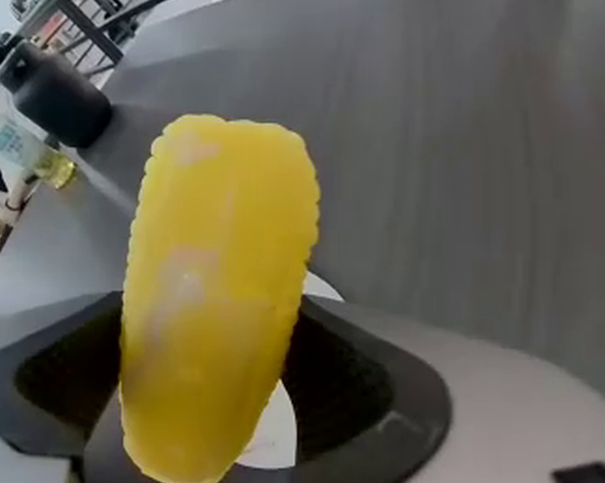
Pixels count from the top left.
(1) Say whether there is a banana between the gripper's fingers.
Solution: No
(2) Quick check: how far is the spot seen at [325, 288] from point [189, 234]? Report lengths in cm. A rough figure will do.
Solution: 17 cm.
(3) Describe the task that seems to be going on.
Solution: The gripper is picking up or moving a yellow corn cob over a table.
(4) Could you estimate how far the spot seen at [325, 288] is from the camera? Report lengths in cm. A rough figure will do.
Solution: 22 cm.
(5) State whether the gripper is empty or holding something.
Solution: Holding something
